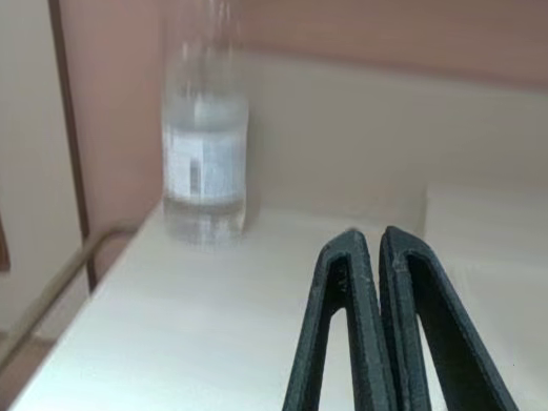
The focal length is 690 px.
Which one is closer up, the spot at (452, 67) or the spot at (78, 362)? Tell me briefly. The spot at (78, 362) is closest.
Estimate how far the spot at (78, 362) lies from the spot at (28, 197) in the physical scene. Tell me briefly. About 27.6 cm apart.
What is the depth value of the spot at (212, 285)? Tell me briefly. Roughly 51.2 cm from the viewpoint.
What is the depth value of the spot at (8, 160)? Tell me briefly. The spot at (8, 160) sits about 64.3 cm away.
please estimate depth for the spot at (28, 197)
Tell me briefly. Somewhere near 66.1 cm.
